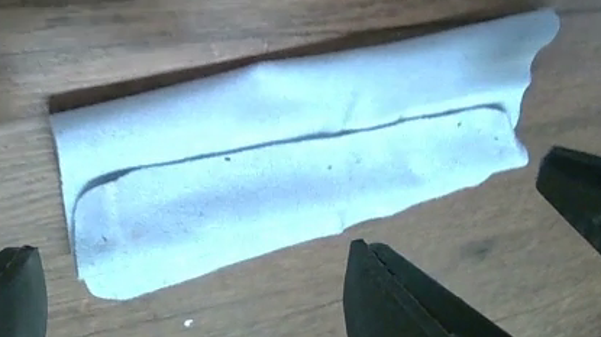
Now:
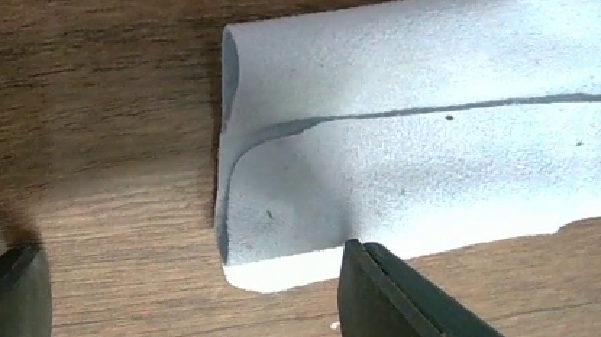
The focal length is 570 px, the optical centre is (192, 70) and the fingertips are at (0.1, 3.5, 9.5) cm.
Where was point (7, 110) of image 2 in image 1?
out of view
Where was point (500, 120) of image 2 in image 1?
[266, 157]
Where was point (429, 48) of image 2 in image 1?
[194, 115]
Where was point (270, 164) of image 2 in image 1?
[99, 203]
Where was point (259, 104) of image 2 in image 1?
[81, 165]
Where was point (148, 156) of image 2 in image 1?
[12, 205]
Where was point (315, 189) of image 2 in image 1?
[134, 218]
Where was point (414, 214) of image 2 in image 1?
[214, 229]
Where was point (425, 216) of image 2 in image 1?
[222, 230]
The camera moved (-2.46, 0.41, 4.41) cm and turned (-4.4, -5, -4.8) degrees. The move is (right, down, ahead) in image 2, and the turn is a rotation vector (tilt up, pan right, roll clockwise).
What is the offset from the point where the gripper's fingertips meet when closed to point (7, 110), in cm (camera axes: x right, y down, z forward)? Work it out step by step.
In image 1: out of view, so can't triangulate
Depth ≈ 7.9 cm
Right of the camera = (x - centre x) * depth / focal length = (7 - 192) * 7.9 / 570 = -2.6 cm
Down from the camera = (y - centre y) * depth / focal length = (110 - 70) * 7.9 / 570 = 0.6 cm
Offset = (right, down, depth) - fingertips = (-2.6, 0.6, 7.9) - (0.1, 3.5, 9.5) = (-2.7, -2.9, -1.6) cm
Would closing now pinch that exact spot? no
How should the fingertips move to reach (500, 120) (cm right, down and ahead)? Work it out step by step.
In image 1: (266, 157)
Lens distortion: small
Without the rotation = (266, 157) rotated by (4.4, 5, 4.8) degrees = (311, 122)
Parallax in x = 311 - 500 = -189 px
Pixels from centre = 311 - 192 = 119 px
Depth = (focal length * move right - pixels from centre * move ahead) / parallax = (570 * (-2.46) - 119 * 4.41) / (-189) = (-1402.2 - 524.79) / (-189) = -1926.99 / (-189) = 10.2 cm
Right of the camera = (x - centre x) * depth / focal length = (500 - 192) * 10.2 / 570 = 5.5 cm
Down from the camera = (y - centre y) * depth / focal length = (120 - 70) * 10.2 / 570 = 0.9 cm
Offset = (right, down, depth) - fingertips = (5.5, 0.9, 10.2) - (0.1, 3.5, 9.5) = (5.4, -2.6, 0.7) cm
Would closing now pinch that exact spot? no
